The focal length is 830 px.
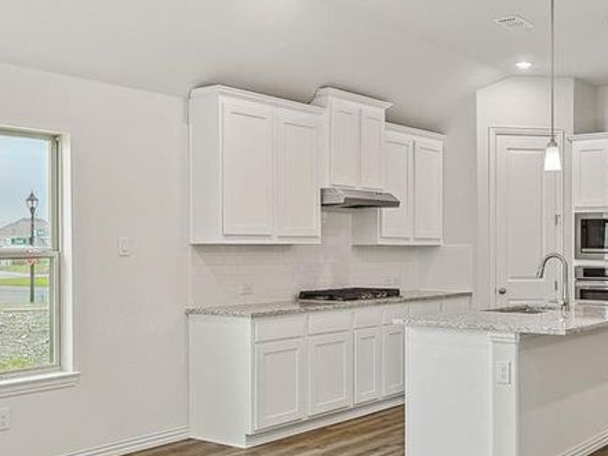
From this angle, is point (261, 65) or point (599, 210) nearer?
point (261, 65)

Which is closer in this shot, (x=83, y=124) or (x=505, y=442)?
(x=505, y=442)

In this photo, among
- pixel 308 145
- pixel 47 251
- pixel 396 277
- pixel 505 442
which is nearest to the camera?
pixel 505 442

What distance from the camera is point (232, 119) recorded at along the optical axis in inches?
222

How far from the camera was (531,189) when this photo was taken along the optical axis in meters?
7.41

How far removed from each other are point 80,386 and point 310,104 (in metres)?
2.64

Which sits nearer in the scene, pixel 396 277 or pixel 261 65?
pixel 261 65

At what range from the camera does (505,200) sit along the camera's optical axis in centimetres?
743

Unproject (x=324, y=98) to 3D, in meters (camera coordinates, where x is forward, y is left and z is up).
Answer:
(6.33, -0.16, 0.97)

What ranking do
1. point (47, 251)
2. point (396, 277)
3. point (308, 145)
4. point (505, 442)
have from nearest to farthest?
point (505, 442), point (47, 251), point (308, 145), point (396, 277)

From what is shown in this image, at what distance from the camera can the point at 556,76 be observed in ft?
24.1

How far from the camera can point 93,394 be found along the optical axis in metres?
5.24

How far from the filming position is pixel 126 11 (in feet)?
15.8

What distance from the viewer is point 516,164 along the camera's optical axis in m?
7.43

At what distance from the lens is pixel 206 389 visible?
5.66 m

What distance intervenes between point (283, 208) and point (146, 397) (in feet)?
5.12

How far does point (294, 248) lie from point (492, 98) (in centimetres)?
243

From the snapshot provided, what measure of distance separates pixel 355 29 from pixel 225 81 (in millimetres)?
953

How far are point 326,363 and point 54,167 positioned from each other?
220cm

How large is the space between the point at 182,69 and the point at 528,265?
3664mm

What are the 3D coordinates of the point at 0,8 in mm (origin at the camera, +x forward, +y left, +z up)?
(4456, 1494, 1095)

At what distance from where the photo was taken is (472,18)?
561 centimetres

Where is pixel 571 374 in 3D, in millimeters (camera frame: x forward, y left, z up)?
(4745, -1578, -867)
